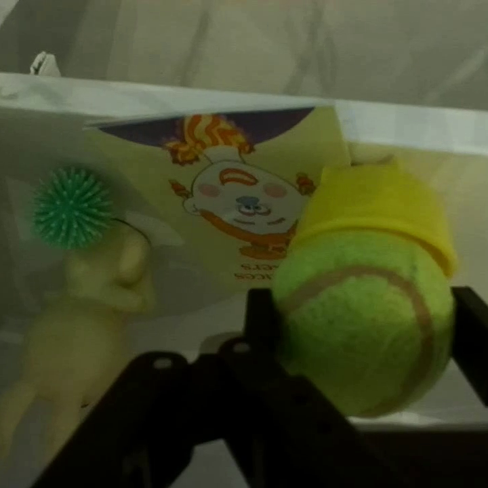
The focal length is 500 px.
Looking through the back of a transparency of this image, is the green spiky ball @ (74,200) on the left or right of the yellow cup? right
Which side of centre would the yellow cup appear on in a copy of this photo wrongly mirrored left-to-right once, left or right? left
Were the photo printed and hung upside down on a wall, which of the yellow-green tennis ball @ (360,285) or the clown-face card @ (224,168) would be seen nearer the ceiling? the yellow-green tennis ball
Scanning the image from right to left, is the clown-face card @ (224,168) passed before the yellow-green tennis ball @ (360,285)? no
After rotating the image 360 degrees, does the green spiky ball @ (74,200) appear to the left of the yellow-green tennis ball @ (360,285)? yes
